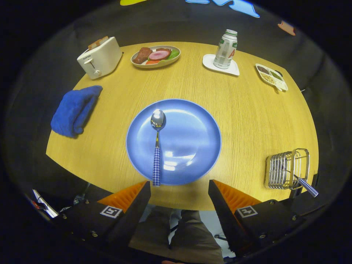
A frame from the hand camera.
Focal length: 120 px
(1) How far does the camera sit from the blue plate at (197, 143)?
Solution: 26.0 cm.
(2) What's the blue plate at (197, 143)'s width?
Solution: 20.2 cm.
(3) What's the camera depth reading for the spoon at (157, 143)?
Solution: 24.4 cm.
